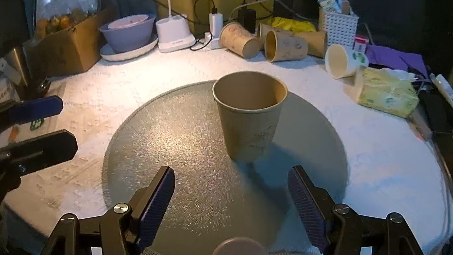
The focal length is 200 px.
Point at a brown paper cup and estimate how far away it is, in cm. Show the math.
Position in the image: (249, 98)
Opposite edges: (245, 71), (264, 150)
Apparent span = sqrt((264 - 245)^2 + (150 - 71)^2) = 81 px
Physical span: about 8.6 cm
Depth = focal length * physical span / apparent span = 200 * 8.6 / 81 = 21.2 cm
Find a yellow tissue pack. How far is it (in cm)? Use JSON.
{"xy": [381, 90], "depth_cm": 26.6}
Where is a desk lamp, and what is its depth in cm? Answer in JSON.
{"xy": [174, 36], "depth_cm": 51.0}
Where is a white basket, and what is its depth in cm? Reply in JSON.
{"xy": [339, 27], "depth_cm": 42.4}
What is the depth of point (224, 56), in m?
0.46
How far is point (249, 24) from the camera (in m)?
0.49
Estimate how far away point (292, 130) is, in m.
0.26
